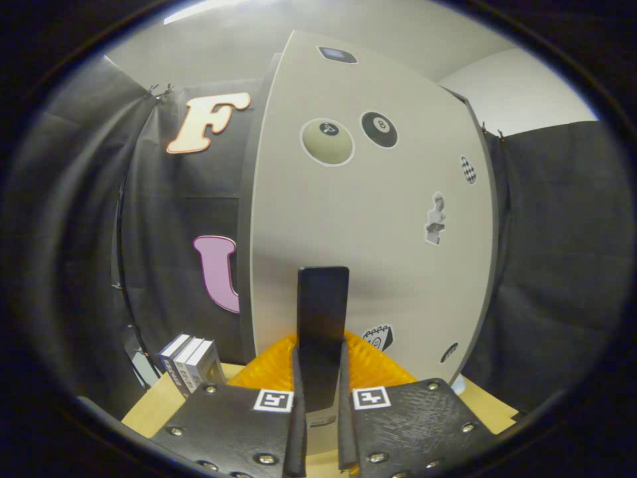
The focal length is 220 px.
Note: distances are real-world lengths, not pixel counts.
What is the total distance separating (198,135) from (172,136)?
0.128m

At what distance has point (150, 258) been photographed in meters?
0.593

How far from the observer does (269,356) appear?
0.102m

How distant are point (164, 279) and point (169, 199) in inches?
12.29

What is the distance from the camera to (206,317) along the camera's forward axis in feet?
1.997

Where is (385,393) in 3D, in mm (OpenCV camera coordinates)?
(25, 67, 60)

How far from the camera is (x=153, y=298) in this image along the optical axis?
0.581 meters

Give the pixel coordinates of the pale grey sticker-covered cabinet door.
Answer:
[357, 219]

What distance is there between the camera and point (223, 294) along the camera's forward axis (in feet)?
2.038

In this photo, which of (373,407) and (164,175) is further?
(164,175)

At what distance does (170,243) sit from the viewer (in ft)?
1.997

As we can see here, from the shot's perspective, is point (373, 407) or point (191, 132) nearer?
point (373, 407)

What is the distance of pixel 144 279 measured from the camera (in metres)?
0.579

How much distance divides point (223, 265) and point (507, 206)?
4.683ft

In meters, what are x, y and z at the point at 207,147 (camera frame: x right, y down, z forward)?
(-0.391, -0.375, 0.632)

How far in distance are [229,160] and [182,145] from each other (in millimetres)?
228

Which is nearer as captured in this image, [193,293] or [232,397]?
[232,397]

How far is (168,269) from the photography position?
23.74 inches
